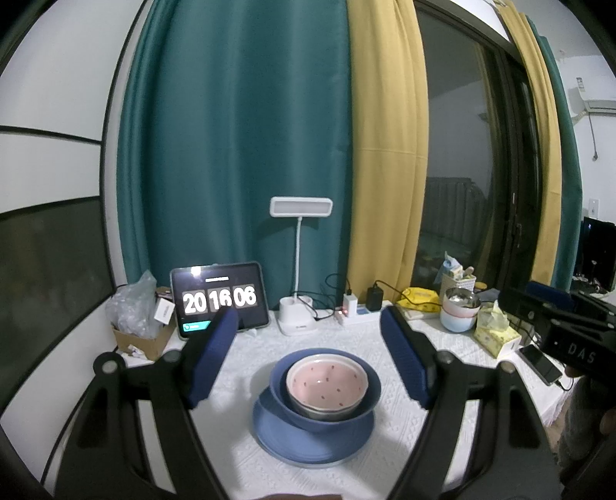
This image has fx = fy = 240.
As seen in the photo, which lies farther from the camera: pixel column 113, row 188 or pixel column 463, row 256? Pixel column 463, row 256
camera to pixel column 122, row 119 distance pls
Answer in cm. Approximately 38.9 cm
Find the distance between pixel column 484, row 155 and the camera. Answer in cm. Approximately 105.3 cm
